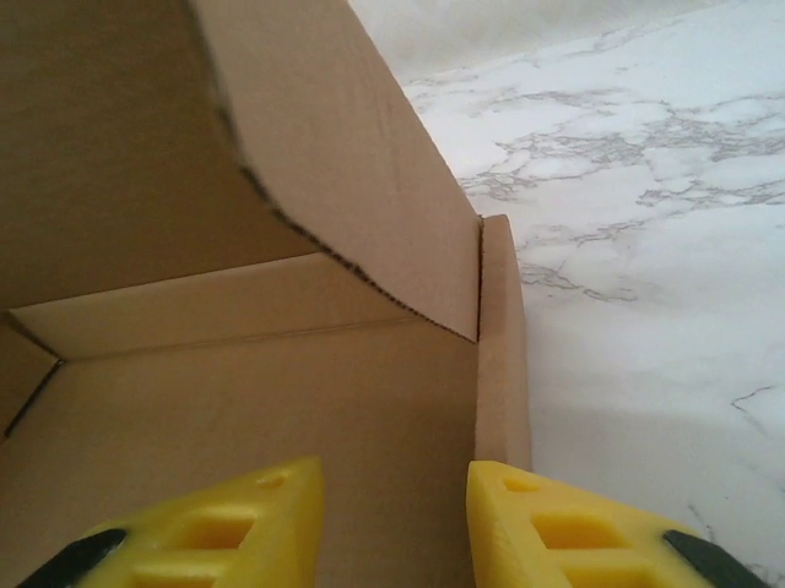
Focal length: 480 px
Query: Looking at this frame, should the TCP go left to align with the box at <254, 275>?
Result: Yes.
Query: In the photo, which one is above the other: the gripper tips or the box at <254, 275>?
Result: In the photo, the box at <254, 275> is above the gripper tips.
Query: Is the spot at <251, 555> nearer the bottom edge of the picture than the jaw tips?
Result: Yes.
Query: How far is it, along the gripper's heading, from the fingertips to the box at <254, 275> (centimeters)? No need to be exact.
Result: Estimated 12 centimeters.
